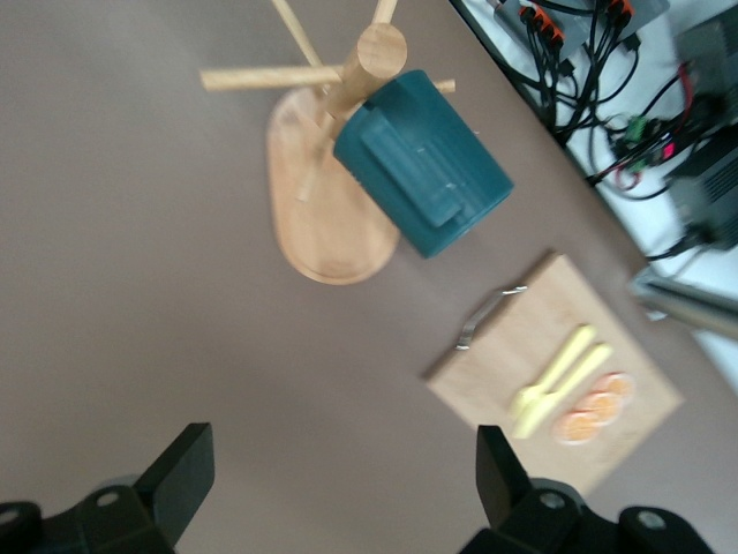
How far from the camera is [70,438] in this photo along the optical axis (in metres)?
0.51

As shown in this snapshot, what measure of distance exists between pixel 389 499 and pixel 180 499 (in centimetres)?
55.9

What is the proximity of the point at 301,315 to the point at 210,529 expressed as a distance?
0.31 metres

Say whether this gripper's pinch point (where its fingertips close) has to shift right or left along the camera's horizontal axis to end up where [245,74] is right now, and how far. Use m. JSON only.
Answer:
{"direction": "left", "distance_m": 0.055}

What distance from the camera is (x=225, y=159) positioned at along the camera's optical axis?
474 mm

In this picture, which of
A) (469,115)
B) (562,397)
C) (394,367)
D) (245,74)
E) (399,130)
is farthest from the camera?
(562,397)

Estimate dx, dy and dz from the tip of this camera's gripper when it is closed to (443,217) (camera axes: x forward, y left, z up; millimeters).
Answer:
(93, -51, 99)

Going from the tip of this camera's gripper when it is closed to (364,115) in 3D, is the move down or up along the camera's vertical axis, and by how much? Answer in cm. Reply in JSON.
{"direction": "up", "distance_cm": 15.5}

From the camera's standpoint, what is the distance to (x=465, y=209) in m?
0.26

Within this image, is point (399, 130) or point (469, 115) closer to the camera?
point (399, 130)

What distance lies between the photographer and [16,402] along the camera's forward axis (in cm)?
49.0

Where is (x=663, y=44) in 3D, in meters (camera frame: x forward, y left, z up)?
(0.551, -0.362, 0.295)

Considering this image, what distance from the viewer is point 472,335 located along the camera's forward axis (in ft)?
1.89

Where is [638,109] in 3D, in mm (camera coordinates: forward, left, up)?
(563, -338, 220)

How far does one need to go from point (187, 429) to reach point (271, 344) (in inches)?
15.32

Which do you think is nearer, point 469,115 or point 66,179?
point 66,179

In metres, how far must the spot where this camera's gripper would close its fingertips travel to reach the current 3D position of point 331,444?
0.45

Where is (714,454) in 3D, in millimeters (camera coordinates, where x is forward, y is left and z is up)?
(732, -564, -284)

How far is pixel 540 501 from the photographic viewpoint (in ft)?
0.34

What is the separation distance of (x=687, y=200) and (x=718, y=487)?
1.703 ft

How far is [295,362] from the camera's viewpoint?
54.6cm

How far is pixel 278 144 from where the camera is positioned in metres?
0.47

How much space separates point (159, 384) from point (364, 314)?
9.99 inches

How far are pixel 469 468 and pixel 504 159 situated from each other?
1.400ft

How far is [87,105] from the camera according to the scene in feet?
1.43

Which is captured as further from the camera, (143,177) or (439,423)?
(439,423)

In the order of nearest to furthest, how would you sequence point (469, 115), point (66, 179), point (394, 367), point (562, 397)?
point (66, 179)
point (469, 115)
point (394, 367)
point (562, 397)
